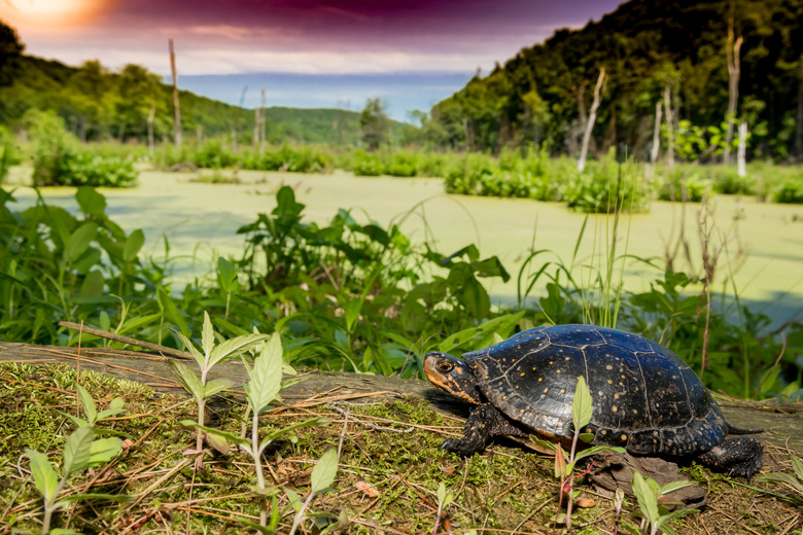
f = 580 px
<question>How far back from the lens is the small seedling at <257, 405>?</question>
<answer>Its depth is about 20.0 cm.</answer>
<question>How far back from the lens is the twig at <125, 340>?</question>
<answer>Its depth is about 27.4 cm.</answer>
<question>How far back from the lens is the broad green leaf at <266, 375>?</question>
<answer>Its depth is about 19.9 cm.</answer>
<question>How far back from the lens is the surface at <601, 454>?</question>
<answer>Its depth is about 24.3 cm.</answer>
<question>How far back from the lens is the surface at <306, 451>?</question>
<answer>Its depth is about 23.6 cm.</answer>
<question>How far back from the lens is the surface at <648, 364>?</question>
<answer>Its depth is about 26.9 cm.</answer>
